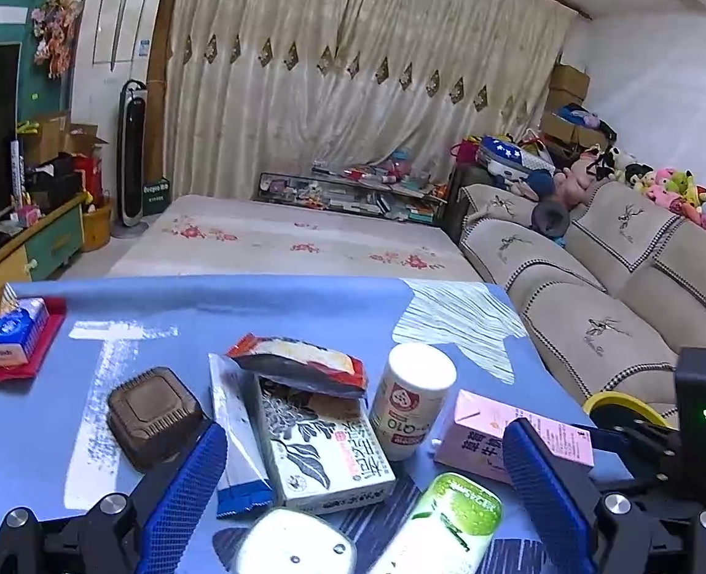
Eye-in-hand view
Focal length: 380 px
what is distance of pixel (614, 145) to the camera
2.00 meters
Could you tell me how far apart pixel (243, 296) and pixel (243, 53) really are?
2.56 meters
Tell me the distance from the viewpoint to pixel (243, 53).
2.21 meters
From where this photo was taken, how far away is pixel (322, 64)?
2.36 meters
From where the camera is, is pixel (243, 296) the more distant one compared to pixel (576, 377)?
no
Quick one: depth of pixel (286, 69)?
2.36 meters
